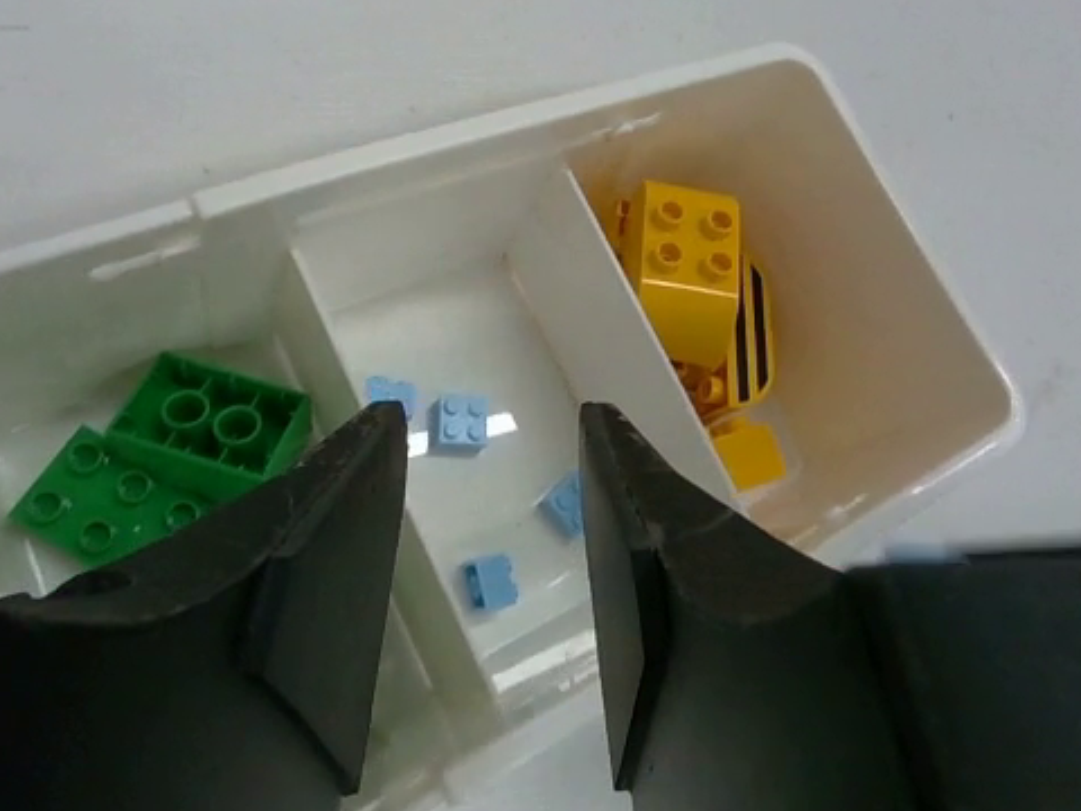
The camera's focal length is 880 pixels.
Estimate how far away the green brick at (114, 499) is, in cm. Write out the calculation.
Actual size ≈ 2.8 cm
Opposite edges: (77, 558), (136, 467)
Apparent size = sqrt((136 - 77)^2 + (558 - 467)^2) = 108 px
Distance = focal length * actual size / apparent size = 880 * 2.8 / 108 = 22.8 cm
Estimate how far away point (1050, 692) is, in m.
0.031
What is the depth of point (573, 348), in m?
0.303
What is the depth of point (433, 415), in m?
0.294
